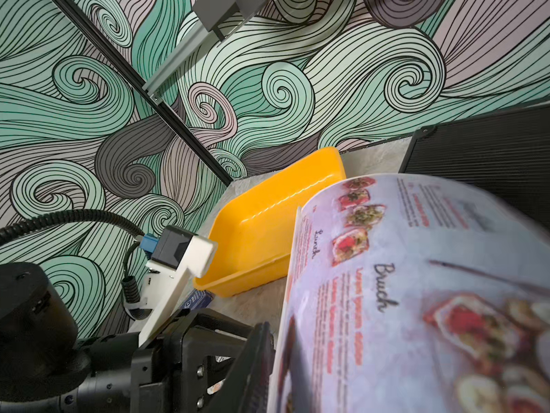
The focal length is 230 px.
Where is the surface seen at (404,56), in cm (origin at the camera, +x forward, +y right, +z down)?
(42.1, 24.8, -26.8)

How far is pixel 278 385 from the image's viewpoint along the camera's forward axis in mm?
81

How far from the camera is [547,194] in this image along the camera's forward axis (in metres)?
0.206

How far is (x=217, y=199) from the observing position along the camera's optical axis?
96.2 centimetres

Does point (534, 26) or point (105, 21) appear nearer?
point (534, 26)

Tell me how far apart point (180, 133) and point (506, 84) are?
875 millimetres

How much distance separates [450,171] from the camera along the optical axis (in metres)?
0.290

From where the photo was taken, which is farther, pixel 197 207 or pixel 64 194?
pixel 197 207

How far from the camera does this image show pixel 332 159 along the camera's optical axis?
0.493m

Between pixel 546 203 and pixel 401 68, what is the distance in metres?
0.343

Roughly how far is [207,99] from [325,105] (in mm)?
367

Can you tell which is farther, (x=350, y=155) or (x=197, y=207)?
(x=197, y=207)

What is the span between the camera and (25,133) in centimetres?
59.3

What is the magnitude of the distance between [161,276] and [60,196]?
0.622m

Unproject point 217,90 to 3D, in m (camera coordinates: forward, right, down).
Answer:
(0.677, -0.162, -0.311)

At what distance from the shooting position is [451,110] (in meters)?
0.444

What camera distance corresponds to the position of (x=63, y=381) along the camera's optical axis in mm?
180
